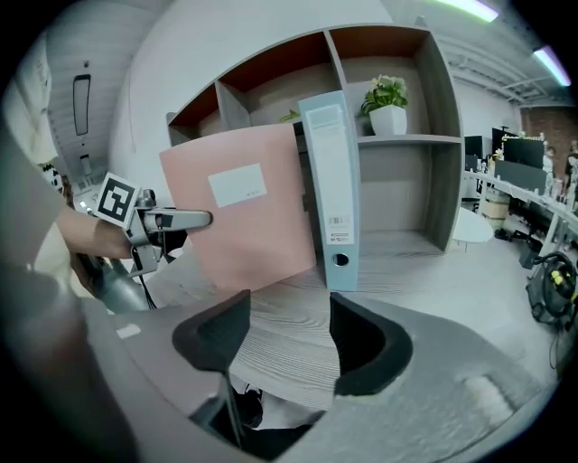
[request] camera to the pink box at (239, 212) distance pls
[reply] 0.226 metres
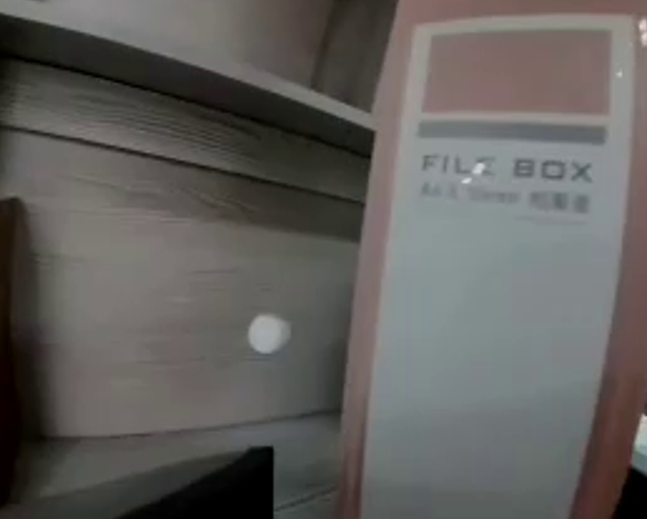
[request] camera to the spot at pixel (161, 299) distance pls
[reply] 0.377 metres
